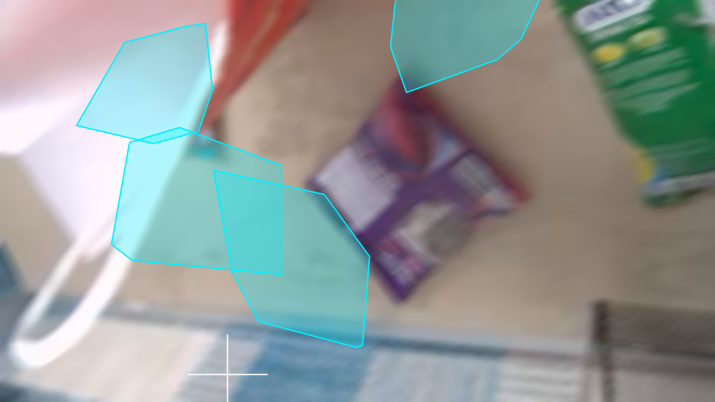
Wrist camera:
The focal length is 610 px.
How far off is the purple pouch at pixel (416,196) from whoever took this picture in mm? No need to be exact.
about 482 mm

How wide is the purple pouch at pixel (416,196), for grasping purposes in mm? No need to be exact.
about 119 mm

